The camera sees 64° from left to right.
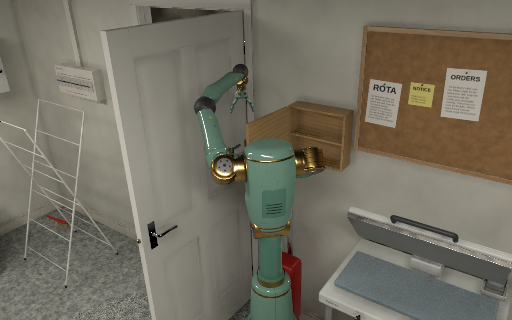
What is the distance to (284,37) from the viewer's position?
2104mm

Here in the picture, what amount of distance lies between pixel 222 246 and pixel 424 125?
139.2cm

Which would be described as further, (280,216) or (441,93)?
(441,93)

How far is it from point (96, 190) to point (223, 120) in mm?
2073

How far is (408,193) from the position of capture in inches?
79.66

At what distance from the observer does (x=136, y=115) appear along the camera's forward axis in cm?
179.7

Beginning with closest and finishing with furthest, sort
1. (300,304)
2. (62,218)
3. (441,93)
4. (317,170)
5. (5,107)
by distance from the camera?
(317,170), (441,93), (300,304), (5,107), (62,218)

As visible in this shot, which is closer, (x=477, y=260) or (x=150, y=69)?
(x=477, y=260)

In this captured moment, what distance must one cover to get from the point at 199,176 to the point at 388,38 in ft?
3.815

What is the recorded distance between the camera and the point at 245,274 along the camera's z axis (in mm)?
2870

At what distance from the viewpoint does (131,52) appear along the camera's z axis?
5.580 feet

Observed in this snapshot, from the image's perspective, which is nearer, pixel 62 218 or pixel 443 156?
pixel 443 156

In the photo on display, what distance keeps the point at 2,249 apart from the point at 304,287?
8.921ft

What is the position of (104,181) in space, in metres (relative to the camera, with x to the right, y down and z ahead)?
(-1.352, 0.192, 3.677)

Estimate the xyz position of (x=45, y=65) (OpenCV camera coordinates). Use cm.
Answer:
(-180.7, -81.1, 353.8)

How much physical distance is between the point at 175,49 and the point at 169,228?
2.841ft

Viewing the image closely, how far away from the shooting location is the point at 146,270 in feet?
6.854

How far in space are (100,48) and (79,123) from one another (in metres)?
0.839

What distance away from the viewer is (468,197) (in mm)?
1861

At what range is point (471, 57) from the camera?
1638 millimetres

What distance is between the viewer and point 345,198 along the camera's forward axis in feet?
7.379

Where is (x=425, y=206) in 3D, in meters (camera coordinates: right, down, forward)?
(0.821, 0.225, 1.997)

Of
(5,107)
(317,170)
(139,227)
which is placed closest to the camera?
(317,170)
